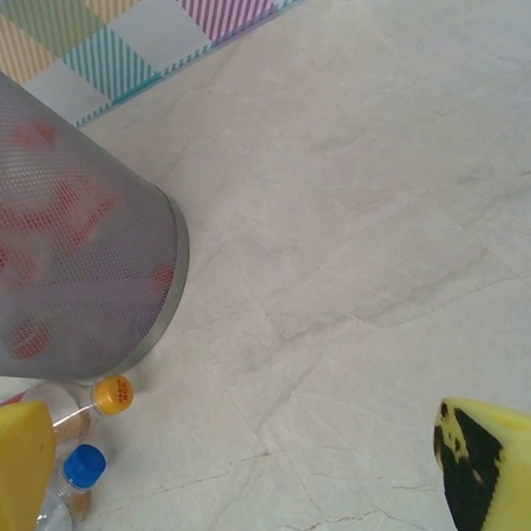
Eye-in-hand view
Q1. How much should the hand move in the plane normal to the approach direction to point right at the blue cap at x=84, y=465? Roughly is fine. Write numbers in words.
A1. Left twelve centimetres / down twenty-four centimetres.

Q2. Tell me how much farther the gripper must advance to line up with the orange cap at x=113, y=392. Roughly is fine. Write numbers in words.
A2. Twenty-one centimetres.

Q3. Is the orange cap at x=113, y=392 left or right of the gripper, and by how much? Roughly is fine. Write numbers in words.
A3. Left ten centimetres.

